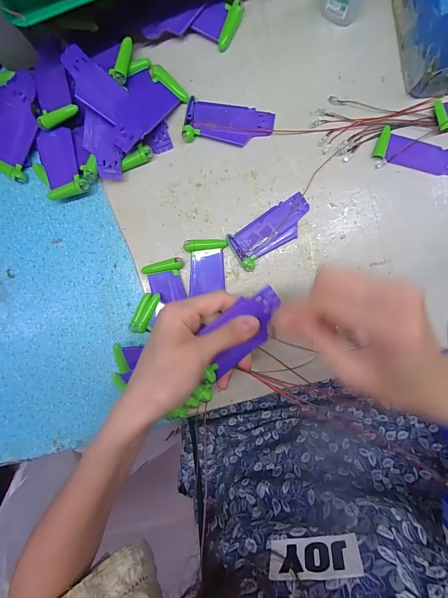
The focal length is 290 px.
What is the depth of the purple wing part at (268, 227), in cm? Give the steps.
Endpoints: (233, 252), (309, 205)
True size ≈ 9.2 cm
Size in the image = √((309 − 233)² + (252 − 205)²) = 89 px
Distance = focal length × true size ÷ size in the image = 290 × 9.2 ÷ 89 = 30.0 cm
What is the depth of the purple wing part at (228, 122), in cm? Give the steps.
Endpoints: (185, 118), (271, 134)
True size ≈ 9.0 cm
Size in the image = √((271 − 185)² + (134 − 118)²) = 87 px
Distance = focal length × true size ÷ size in the image = 290 × 9.0 ÷ 87 = 30.0 cm
